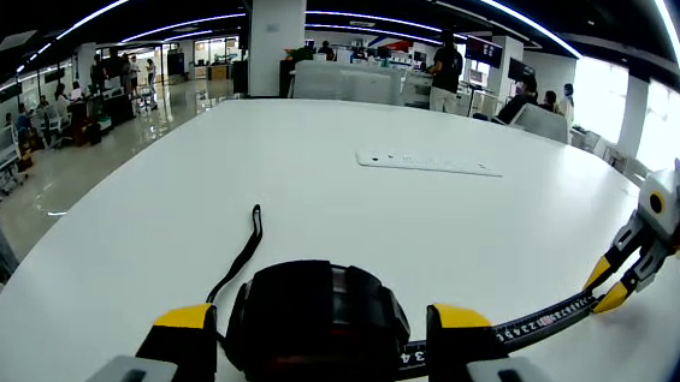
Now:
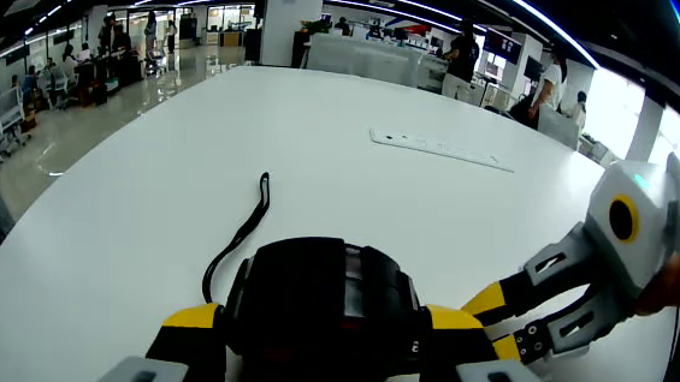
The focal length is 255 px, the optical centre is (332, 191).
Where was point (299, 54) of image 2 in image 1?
[285, 83]
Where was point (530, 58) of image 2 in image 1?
[512, 59]
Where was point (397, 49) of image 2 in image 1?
[382, 69]
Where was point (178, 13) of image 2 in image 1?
[165, 49]
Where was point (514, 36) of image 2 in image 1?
[494, 40]
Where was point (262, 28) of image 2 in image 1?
[248, 59]
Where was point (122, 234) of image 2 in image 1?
[125, 270]
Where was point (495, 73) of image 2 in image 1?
[479, 80]
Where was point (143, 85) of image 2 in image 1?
[136, 123]
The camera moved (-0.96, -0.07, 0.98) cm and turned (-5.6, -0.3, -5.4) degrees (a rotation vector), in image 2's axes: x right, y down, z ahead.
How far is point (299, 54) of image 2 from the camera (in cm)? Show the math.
In image 1: (285, 83)
Lens distortion: too large to triangulate
Depth by eye ~ 425.5 cm
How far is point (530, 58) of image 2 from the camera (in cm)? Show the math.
In image 1: (512, 59)
Lens distortion: too large to triangulate
Depth by eye ~ 269.1 cm
